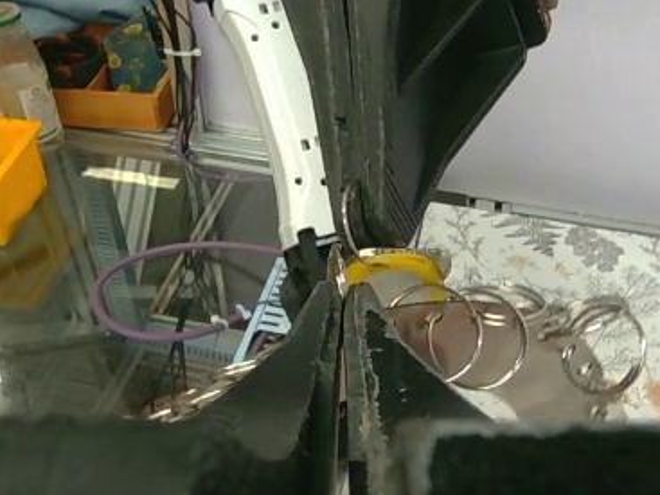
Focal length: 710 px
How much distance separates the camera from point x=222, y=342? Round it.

0.63 m

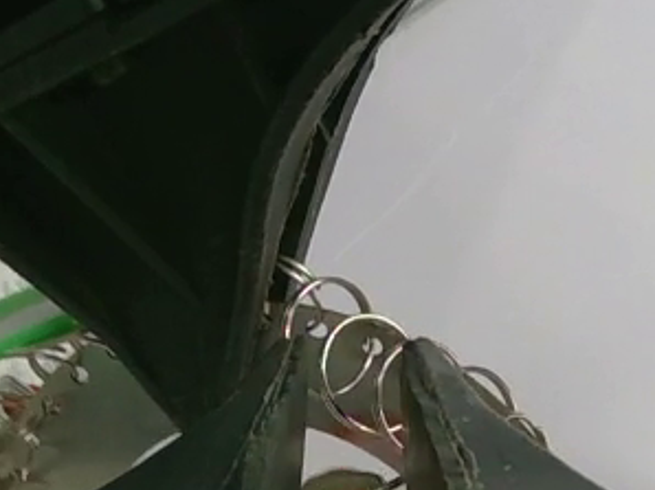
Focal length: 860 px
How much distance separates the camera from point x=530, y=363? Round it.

0.77 m

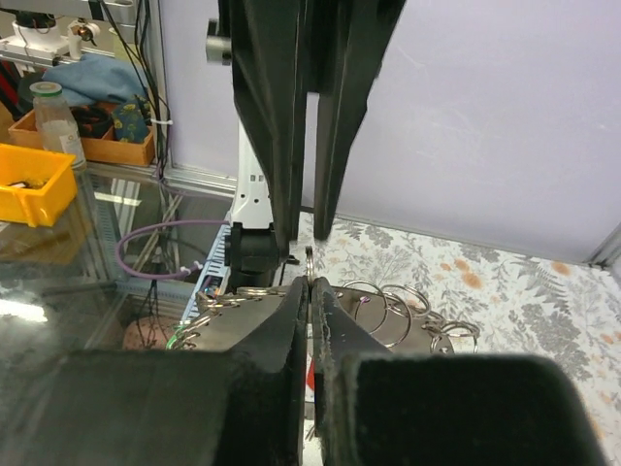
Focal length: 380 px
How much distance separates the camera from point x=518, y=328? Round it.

0.66 m

